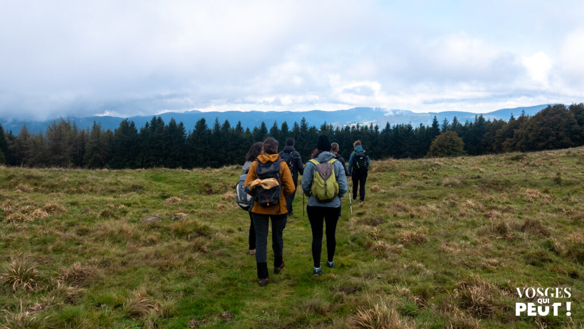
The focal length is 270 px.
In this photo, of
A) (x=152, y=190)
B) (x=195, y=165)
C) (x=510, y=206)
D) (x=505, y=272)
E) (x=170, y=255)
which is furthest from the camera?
(x=195, y=165)

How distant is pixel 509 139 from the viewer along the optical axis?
211 feet

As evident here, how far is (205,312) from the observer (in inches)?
165

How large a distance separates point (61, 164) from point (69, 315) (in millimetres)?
79748

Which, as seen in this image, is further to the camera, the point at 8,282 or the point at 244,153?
the point at 244,153

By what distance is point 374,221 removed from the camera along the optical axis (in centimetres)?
895

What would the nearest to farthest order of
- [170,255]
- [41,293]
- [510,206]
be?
[41,293]
[170,255]
[510,206]

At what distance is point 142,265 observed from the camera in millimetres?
5488

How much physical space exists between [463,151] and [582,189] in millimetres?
69747

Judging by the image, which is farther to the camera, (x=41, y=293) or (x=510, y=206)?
(x=510, y=206)

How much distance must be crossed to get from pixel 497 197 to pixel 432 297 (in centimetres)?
912

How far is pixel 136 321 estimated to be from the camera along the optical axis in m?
3.68

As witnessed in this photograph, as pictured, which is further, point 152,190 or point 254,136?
point 254,136

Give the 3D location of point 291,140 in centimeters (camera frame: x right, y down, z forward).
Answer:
(-1, -77, 867)

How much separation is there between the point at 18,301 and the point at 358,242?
667 cm

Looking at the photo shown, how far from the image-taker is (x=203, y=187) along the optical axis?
639 inches

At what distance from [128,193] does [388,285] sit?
1266 cm

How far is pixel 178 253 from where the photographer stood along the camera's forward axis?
621 cm

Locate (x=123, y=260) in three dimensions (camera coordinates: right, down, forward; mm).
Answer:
(-3476, 1971, 5605)

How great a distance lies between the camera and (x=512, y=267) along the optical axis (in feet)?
16.6

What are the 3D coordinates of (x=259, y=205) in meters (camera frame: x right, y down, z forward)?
(-0.60, 0.78, 5.10)

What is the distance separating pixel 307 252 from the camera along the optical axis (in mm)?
7105

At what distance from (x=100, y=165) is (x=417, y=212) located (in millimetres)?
75037
